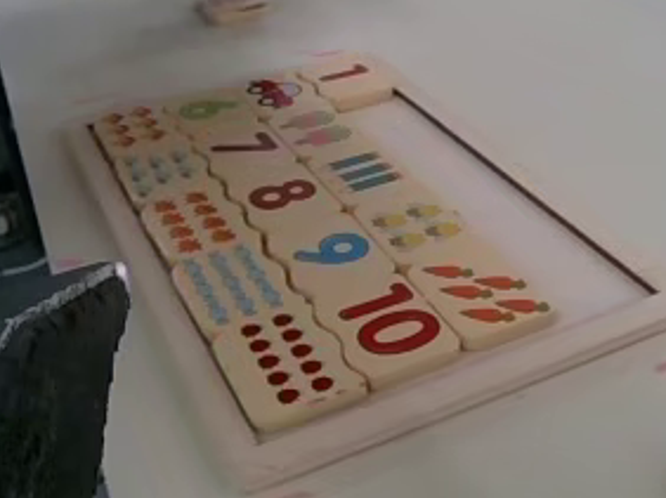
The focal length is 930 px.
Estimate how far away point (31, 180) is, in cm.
32.1
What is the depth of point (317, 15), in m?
0.439
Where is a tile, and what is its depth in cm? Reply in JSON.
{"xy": [282, 367], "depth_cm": 22.2}
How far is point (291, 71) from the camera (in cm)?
37.7
